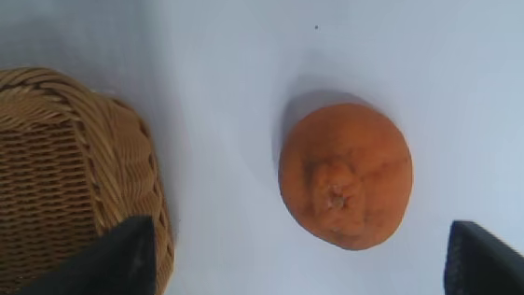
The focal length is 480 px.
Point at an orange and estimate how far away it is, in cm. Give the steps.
Pixel: (345, 174)
Edges: (345, 103), (345, 248)
Apparent size = 248 − 103 = 145 px
Actual size ≈ 8.4 cm
Depth = focal length × actual size ÷ apparent size = 480 × 8.4 ÷ 145 = 27.8 cm
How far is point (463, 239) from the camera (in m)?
0.111
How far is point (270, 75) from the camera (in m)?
0.302
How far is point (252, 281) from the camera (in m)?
0.324
